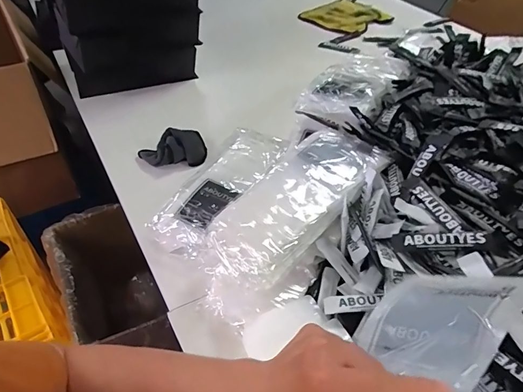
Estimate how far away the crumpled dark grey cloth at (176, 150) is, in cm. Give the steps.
Opposite edges: (137, 152), (207, 152)
Physical size ≈ 14.0 cm
Size in the image = 207 − 137 = 70 px
Focal length ≈ 380 px
Depth = focal length × physical size / size in the image = 380 × 14.0 / 70 = 76.0 cm
